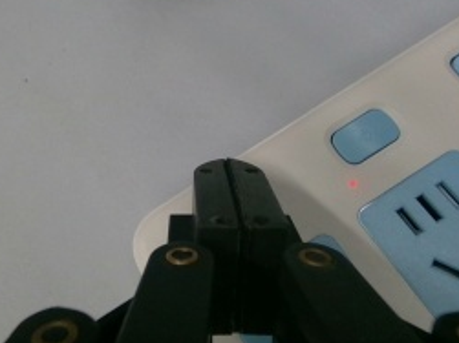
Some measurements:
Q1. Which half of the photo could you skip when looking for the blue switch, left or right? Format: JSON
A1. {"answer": "left"}

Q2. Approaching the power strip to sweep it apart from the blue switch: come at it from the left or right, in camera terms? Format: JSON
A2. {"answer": "left"}

